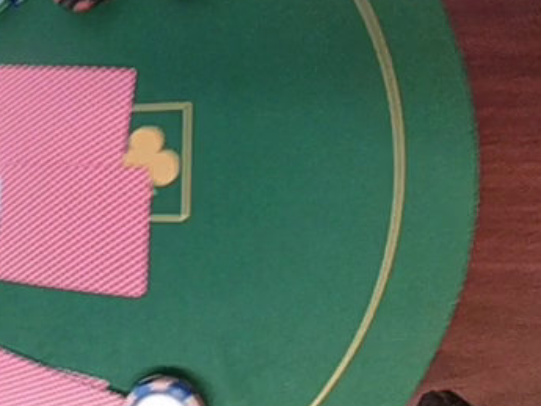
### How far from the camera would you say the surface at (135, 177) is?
About 25.4 centimeters.

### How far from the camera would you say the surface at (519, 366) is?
About 23.1 centimeters.

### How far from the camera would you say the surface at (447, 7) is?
About 23.8 centimeters.

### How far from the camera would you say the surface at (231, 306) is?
About 24.7 centimeters.

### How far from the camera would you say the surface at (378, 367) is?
About 23.7 centimeters.

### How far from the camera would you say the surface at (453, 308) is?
About 23.5 centimeters.

